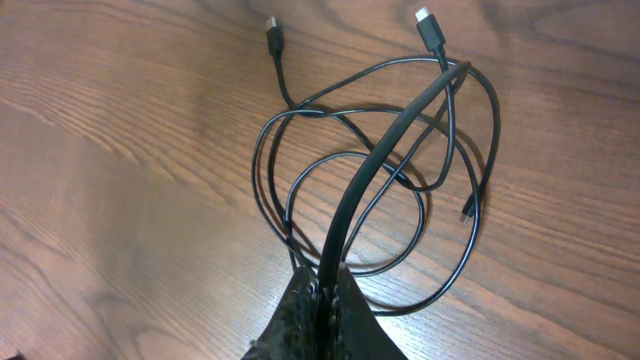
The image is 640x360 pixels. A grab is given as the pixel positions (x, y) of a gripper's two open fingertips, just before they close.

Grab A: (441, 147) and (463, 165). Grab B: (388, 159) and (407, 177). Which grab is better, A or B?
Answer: A

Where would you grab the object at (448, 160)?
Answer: [[431, 155], [463, 174]]

